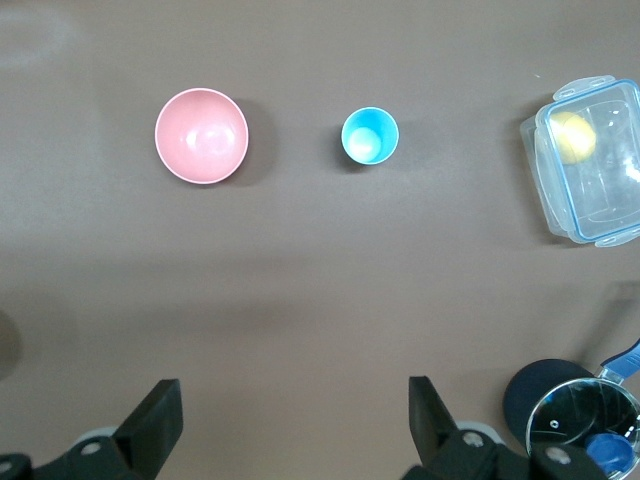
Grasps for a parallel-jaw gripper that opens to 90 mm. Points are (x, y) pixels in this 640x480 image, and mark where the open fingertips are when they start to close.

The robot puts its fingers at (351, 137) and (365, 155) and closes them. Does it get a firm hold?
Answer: No

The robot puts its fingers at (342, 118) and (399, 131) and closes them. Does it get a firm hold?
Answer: Yes

